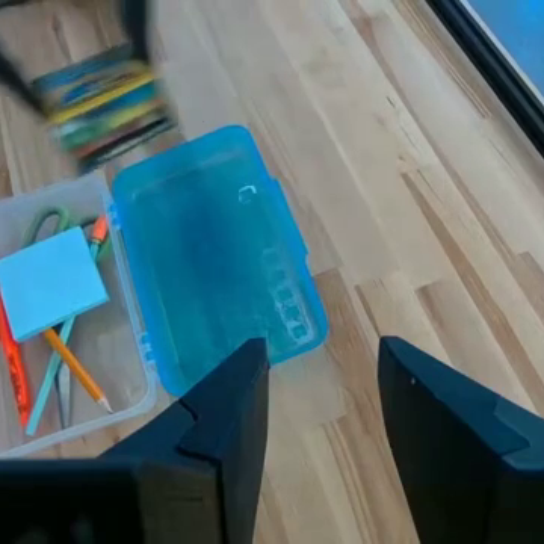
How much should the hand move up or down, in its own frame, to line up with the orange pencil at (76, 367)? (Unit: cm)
Down: 15 centimeters.
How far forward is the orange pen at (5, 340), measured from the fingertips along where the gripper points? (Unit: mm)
266 millimeters.
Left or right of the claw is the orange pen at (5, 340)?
Left.
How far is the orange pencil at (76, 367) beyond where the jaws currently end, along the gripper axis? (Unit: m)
0.24 meters.
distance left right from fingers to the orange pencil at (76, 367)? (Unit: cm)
Left: 18 centimeters.
